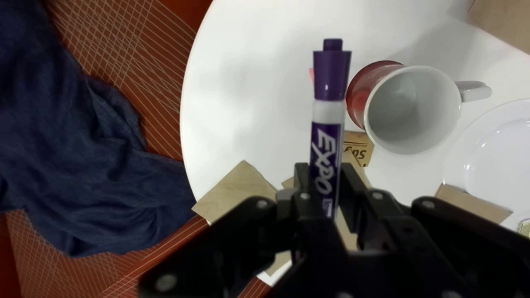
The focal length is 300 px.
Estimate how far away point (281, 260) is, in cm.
48.7
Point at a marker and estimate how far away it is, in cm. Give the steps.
Pixel: (329, 82)
Opposite edges: (311, 128), (343, 129)
Size in pixels = √((343 - 311)² + (129 - 128)²) = 32 px
Actual size ≈ 1.5 cm
Depth = focal length · actual size / size in pixels = 300 · 1.5 / 32 = 14.1 cm
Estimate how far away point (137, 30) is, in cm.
59.9
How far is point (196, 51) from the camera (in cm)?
35.8
